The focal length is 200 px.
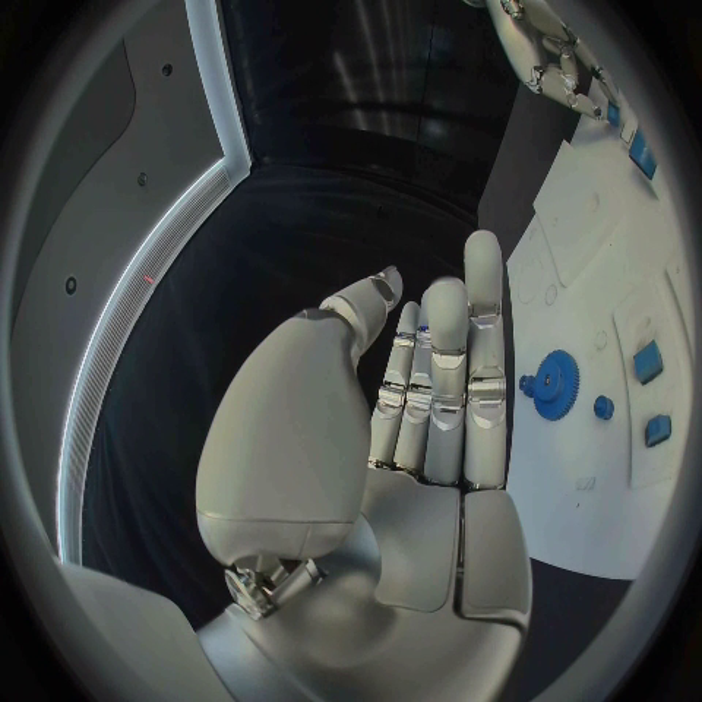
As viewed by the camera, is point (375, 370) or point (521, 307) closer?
point (521, 307)

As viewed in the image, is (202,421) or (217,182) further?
(217,182)

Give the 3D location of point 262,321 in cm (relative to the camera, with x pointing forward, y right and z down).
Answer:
(71.6, -34.9, -9.8)

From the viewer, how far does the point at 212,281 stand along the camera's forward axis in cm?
80.8

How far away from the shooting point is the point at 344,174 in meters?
1.05

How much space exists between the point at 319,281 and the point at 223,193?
1.09 metres

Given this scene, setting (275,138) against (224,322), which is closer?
(224,322)

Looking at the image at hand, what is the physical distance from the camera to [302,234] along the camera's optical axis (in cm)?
86.9

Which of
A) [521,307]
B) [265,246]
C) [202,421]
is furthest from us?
[265,246]

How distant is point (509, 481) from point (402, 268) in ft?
2.36

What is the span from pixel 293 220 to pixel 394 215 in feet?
1.68

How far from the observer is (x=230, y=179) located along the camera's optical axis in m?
1.07

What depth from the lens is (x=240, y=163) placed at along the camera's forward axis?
108.2 centimetres

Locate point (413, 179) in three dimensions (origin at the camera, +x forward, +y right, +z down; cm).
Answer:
(99.7, 35.3, -83.3)

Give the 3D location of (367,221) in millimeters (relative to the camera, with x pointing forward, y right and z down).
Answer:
(888, 66, -508)

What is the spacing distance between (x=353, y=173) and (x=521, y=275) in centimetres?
115.7

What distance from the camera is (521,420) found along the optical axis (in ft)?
0.67

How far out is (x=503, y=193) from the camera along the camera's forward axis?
0.38 metres

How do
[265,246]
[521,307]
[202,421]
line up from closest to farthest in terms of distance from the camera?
[521,307] < [202,421] < [265,246]

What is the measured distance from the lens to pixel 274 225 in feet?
2.98

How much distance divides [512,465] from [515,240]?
0.34 meters

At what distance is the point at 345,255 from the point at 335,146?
0.72m

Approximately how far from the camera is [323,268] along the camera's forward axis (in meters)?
0.79
